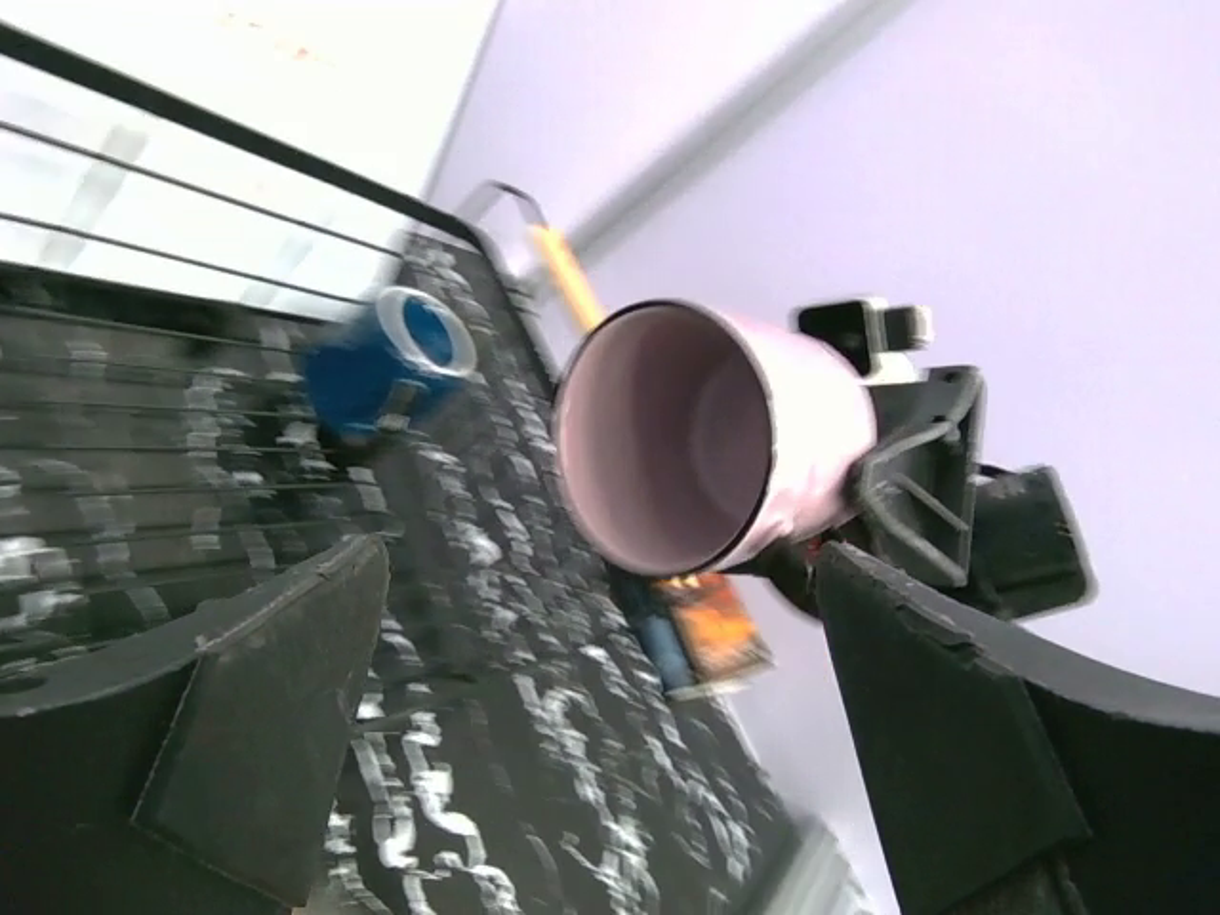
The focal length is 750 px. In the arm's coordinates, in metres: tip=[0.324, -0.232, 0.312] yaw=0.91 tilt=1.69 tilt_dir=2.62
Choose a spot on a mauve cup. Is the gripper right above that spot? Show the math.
Mauve cup: at (713, 429)
Going straight down, the gripper lands: below the picture
Offset right in the picture ≈ 0.072 m
Offset up in the picture ≈ 0.126 m
Picture right, in the arm's axes = (cos(yaw), sin(yaw)) = (cos(0.91), sin(0.91)) = (0.614, 0.790)
Picture up, in the arm's axes = (-sin(yaw), cos(yaw)) = (-0.790, 0.614)
Move = offset right × picture right + offset up × picture up = 0.072 × (0.614, 0.790) + 0.126 × (-0.790, 0.614) = (-0.055, 0.134) m
Goal = tip + move = (0.324, -0.232) + (-0.055, 0.134) = (0.269, -0.098) m
Distance to move = √((-0.055)² + 0.134²) = 0.145 m
Lined up (within 0.02 m)? 0.145 ≥ 0.02, so no
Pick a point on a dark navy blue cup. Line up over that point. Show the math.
Dark navy blue cup: at (384, 372)
Going straight down, the gripper lands: below the picture
Offset right in the picture ≈ 0.012 m
Offset up in the picture ≈ 0.302 m
Picture right, in the arm's axes = (cos(yaw), sin(yaw)) = (cos(0.91), sin(0.91)) = (0.614, 0.790)
Picture up, in the arm's axes = (-sin(yaw), cos(yaw)) = (-0.790, 0.614)
Move = offset right × picture right + offset up × picture up = 0.012 × (0.614, 0.790) + 0.302 × (-0.790, 0.614) = (-0.231, 0.195) m
Goal = tip + move = (0.324, -0.232) + (-0.231, 0.195) = (0.093, -0.037) m
Distance to move = √((-0.231)² + 0.195²) = 0.302 m
Lined up before the move (within 0.02 m)? 0.302 ≥ 0.02, so no
